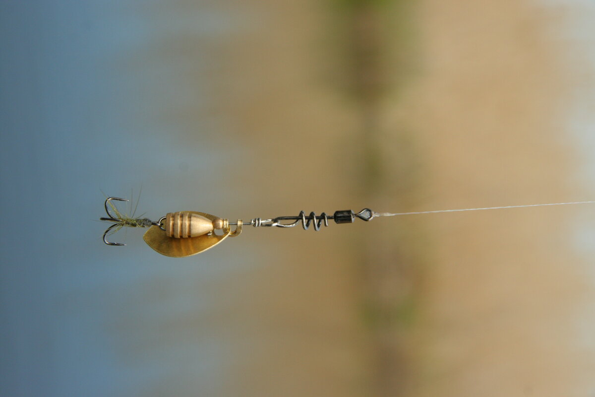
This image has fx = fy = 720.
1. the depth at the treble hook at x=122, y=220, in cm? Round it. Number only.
19
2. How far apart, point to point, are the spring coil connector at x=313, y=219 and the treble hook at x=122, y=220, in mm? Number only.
51
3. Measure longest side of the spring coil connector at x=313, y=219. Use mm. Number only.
32
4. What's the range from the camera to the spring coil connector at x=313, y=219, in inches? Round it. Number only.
7
